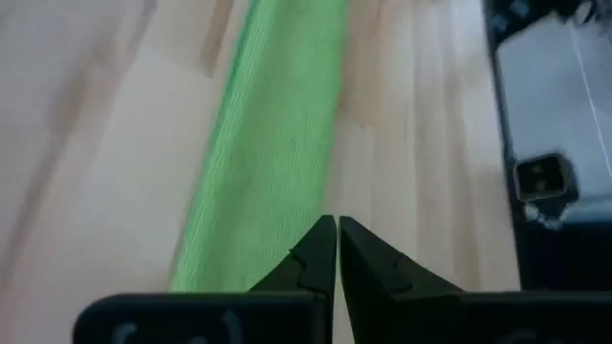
In camera coordinates, point x=210, y=65 has a depth of 19.1 cm.
In camera coordinates, point x=499, y=84 has a depth of 38.8 cm.
In camera coordinates, point x=44, y=302 has a depth of 12.5 cm.
In camera coordinates, point x=354, y=59 has a depth of 26.1 cm.
In camera coordinates, point x=223, y=226 has a depth of 15.9 cm.
In camera coordinates, point x=134, y=75 has a depth of 16.6 cm.
